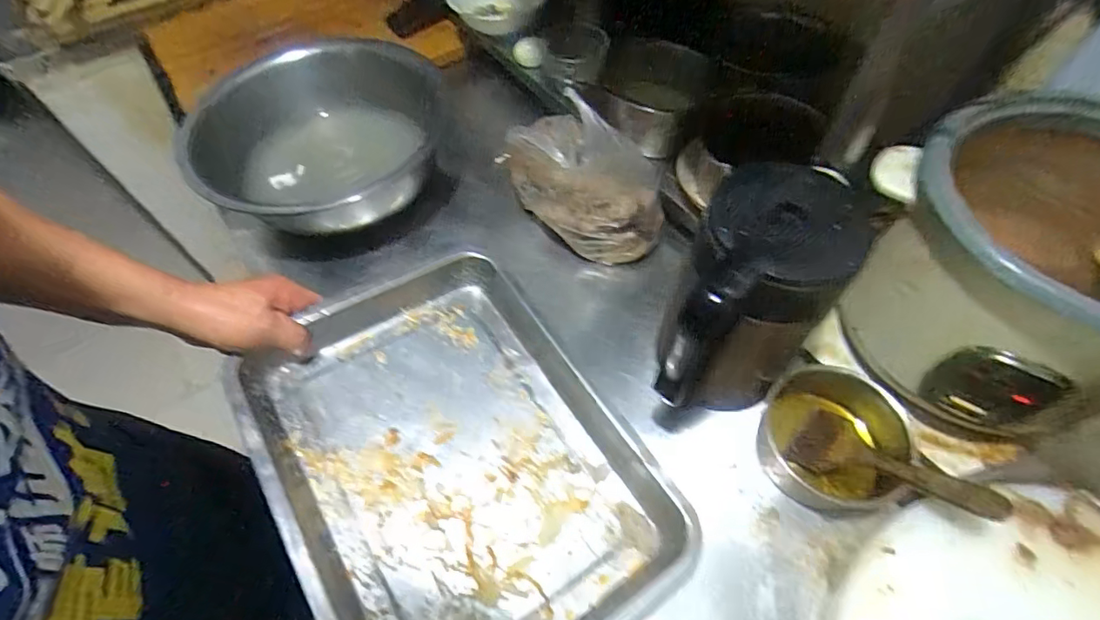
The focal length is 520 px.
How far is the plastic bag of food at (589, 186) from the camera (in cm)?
67.7
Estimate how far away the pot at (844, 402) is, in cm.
53.9
